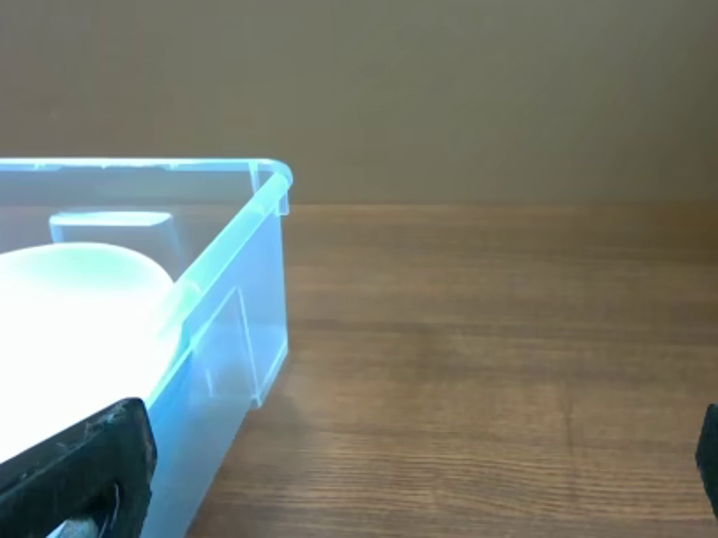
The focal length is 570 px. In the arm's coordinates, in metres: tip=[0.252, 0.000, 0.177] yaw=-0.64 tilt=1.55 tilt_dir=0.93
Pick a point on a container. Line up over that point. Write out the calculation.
Container: at (177, 217)
Spot straight below the gripper: below the image
Gap right in the image ~ -0.188 m
Gap up in the image ~ 0.285 m
Image right, in the arm's axes = (cos(yaw), sin(yaw)) = (cos(-0.64), sin(-0.64)) = (0.802, -0.597)
Image up, in the arm's axes = (-sin(yaw), cos(yaw)) = (0.597, 0.802)
Move = gap right * image right + gap up * image up = -0.188 * (0.802, -0.597) + 0.285 * (0.597, 0.802) = (0.019, 0.341) m
Goal = tip + move = (0.252, 0.000) + (0.019, 0.341) = (0.271, 0.341) m
Distance to move = sqrt(0.019**2 + 0.341**2) = 0.342 m
Lined up before moving (within 0.02 m)? 0.342 >= 0.02, so no
